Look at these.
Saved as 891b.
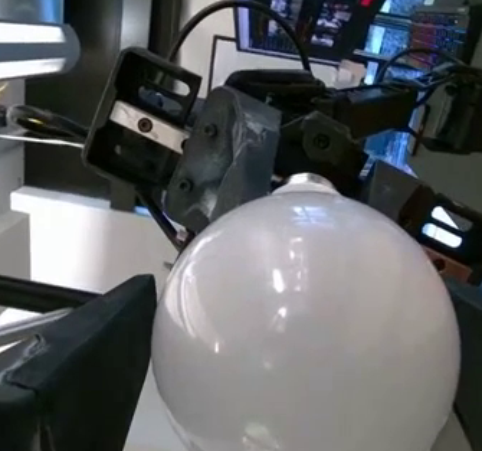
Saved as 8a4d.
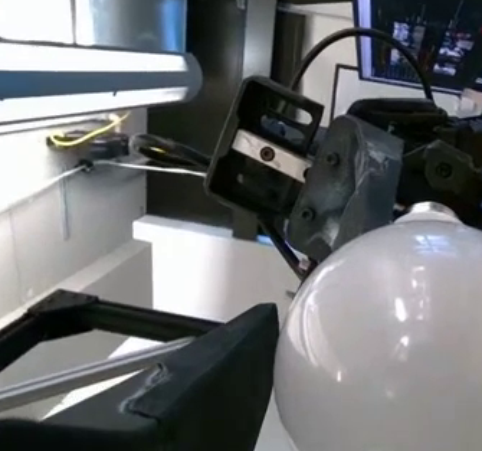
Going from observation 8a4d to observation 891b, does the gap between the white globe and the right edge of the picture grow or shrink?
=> grow
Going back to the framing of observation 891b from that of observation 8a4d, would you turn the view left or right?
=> right
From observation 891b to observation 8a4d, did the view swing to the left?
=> yes
